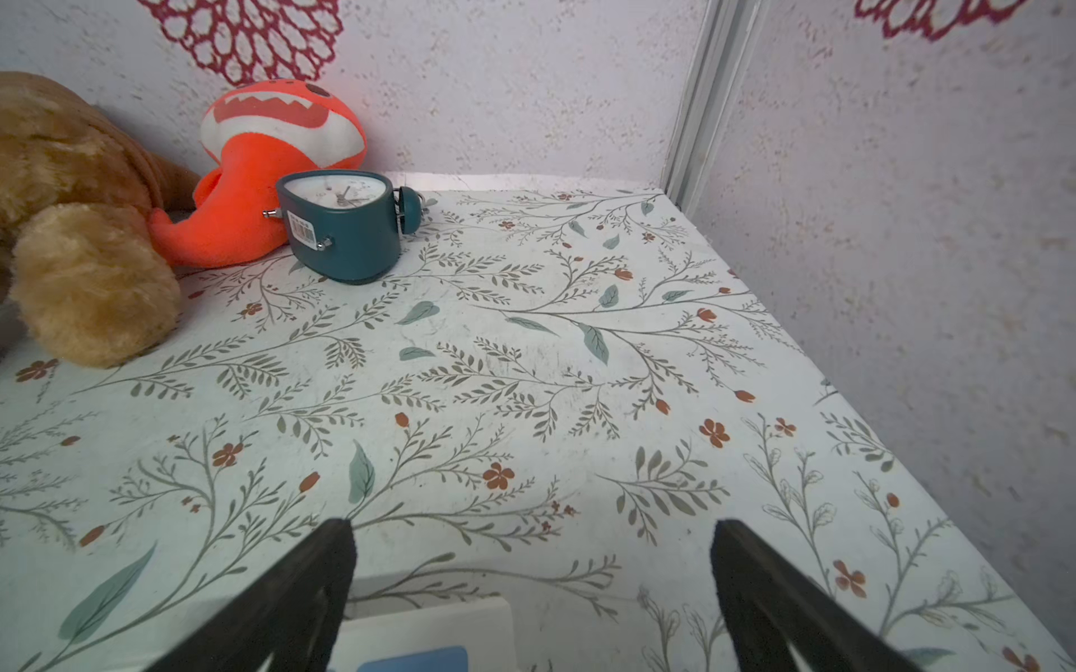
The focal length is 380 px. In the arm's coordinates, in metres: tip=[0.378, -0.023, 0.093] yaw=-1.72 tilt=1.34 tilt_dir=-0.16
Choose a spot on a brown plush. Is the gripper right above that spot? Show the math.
Brown plush: at (87, 276)
Where the gripper would land: (526, 641)
Offset right in the image ≈ -0.252 m
Offset up in the image ≈ 0.136 m
Image right, in the arm's axes = (cos(yaw), sin(yaw)) = (cos(-1.72), sin(-1.72)) = (-0.149, -0.989)
Image up, in the arm's axes = (-sin(yaw), cos(yaw)) = (0.989, -0.149)
Move = offset right * image right + offset up * image up = -0.252 * (-0.149, -0.989) + 0.136 * (0.989, -0.149) = (0.172, 0.229) m
Goal = tip + move = (0.378, -0.023) + (0.172, 0.229) = (0.550, 0.206) m
Distance to move = sqrt(0.172^2 + 0.229^2) = 0.286 m
Lined up (within 0.02 m)? 0.286 >= 0.02, so no
